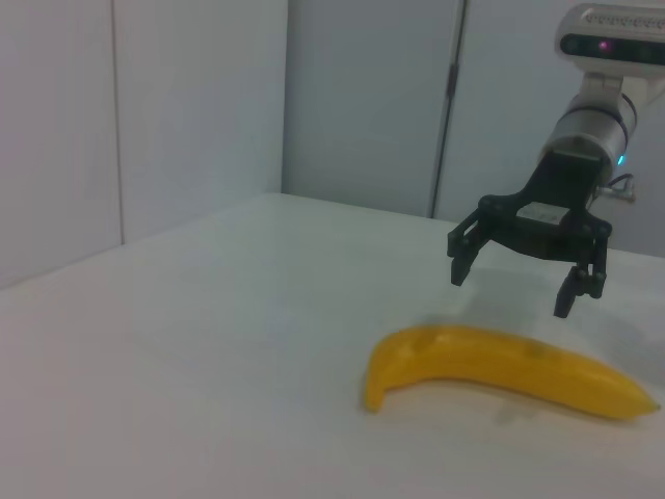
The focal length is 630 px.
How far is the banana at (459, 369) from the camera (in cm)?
42.3
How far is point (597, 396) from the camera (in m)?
0.426
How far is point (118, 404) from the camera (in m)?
0.400
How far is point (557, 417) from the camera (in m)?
0.425
